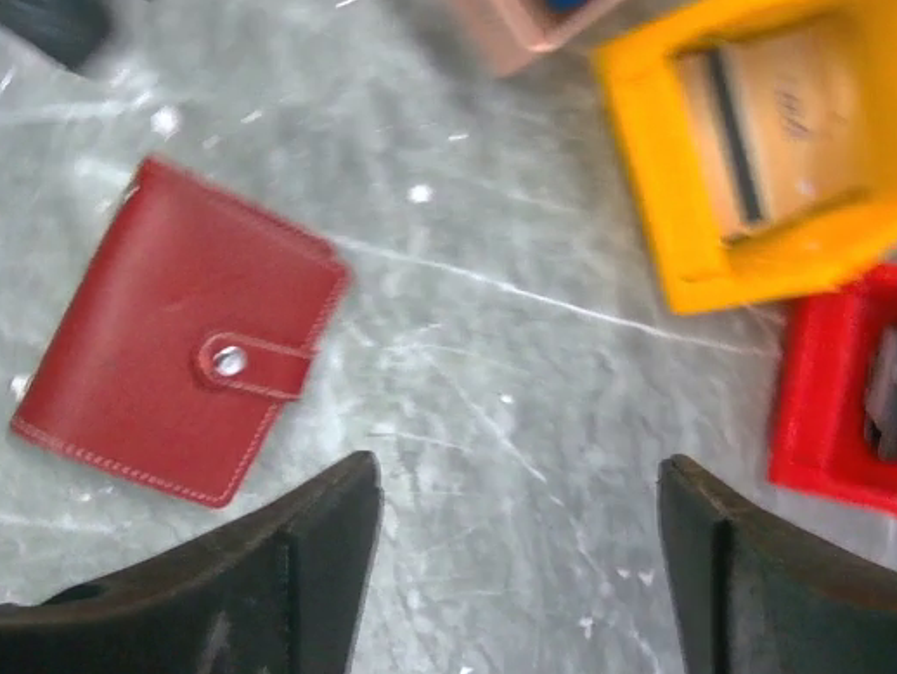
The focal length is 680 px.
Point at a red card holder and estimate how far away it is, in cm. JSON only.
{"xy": [182, 345], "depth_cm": 23.8}
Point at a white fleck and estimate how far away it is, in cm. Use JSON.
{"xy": [163, 120], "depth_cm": 24.1}
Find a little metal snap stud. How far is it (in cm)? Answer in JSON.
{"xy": [229, 361], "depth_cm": 24.3}
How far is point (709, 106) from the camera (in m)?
0.317
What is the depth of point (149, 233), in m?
0.230
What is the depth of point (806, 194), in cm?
35.1
